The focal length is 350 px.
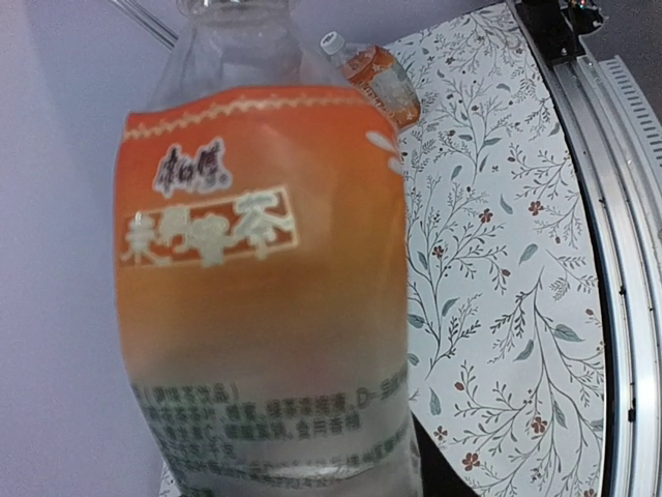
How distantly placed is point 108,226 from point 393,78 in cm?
57.9

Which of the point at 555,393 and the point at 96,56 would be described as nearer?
the point at 555,393

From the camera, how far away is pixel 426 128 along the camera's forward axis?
51.2 centimetres

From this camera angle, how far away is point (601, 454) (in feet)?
0.702

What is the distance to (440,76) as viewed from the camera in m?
0.543

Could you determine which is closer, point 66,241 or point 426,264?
point 426,264

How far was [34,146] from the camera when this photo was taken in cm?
48.3

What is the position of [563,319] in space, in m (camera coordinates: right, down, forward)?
(0.236, 0.075, 0.294)

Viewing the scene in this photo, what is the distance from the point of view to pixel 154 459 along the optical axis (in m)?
0.565

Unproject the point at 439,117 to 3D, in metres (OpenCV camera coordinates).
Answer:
(0.173, -0.197, 0.507)

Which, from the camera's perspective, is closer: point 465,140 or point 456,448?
point 456,448

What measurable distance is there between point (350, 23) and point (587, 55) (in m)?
0.527

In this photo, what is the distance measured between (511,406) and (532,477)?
7.8 centimetres

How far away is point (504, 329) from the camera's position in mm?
330

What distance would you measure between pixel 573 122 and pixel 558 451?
0.385 m

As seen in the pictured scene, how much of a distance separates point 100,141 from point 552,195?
2.578ft

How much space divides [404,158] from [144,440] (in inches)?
27.93

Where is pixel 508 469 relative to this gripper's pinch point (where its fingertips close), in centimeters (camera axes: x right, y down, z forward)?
(17.4, 16.6, 16.9)

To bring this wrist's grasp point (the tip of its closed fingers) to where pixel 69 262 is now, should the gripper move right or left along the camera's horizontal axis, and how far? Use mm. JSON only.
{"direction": "left", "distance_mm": 471}

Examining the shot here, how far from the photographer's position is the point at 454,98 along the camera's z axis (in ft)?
1.653

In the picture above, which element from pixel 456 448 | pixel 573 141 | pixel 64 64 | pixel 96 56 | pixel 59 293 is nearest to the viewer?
pixel 456 448

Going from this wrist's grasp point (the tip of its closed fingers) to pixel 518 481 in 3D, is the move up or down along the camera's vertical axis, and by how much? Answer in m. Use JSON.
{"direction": "down", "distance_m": 0.176}

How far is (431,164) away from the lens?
479 mm

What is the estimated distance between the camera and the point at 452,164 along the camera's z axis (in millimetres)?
457

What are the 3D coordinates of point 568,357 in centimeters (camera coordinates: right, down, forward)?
(23.4, 11.0, 27.6)

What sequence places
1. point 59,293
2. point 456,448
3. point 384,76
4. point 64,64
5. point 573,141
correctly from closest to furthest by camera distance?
point 456,448 < point 573,141 < point 384,76 < point 59,293 < point 64,64

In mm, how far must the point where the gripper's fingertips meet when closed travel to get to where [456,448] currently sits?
293
